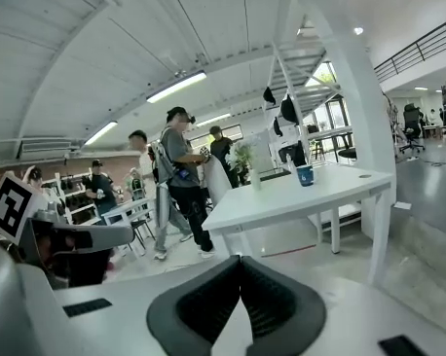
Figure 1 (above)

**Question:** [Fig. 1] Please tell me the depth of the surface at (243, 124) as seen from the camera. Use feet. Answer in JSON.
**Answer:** {"result_ft": 16.0}

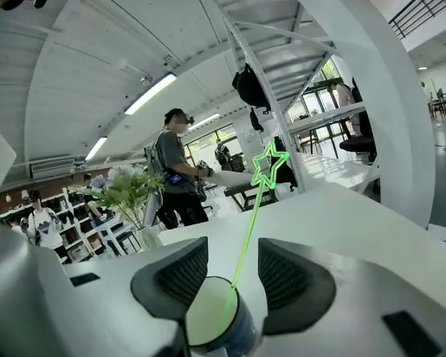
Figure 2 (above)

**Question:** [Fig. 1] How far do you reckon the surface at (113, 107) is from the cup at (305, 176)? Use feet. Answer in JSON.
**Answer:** {"result_ft": 13.4}

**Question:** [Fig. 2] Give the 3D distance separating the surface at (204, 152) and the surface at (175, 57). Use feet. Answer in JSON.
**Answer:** {"result_ft": 11.0}

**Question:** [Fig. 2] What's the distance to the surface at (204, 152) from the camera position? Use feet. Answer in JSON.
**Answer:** {"result_ft": 15.9}

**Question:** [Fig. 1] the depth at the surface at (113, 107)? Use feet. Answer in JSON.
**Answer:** {"result_ft": 9.5}

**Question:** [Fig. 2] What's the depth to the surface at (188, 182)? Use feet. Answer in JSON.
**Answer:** {"result_ft": 3.9}

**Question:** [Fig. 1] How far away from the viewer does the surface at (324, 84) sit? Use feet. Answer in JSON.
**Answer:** {"result_ft": 3.3}

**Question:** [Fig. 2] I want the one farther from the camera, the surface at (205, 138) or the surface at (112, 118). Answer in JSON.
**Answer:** {"result": "surface at (205, 138)"}

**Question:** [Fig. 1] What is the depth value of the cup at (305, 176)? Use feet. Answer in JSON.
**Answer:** {"result_ft": 2.0}

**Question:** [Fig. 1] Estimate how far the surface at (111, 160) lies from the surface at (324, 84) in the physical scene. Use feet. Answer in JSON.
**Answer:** {"result_ft": 21.1}

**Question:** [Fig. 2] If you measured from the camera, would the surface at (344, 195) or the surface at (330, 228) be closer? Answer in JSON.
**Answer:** {"result": "surface at (330, 228)"}

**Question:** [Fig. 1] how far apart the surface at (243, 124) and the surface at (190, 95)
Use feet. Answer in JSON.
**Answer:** {"result_ft": 6.6}

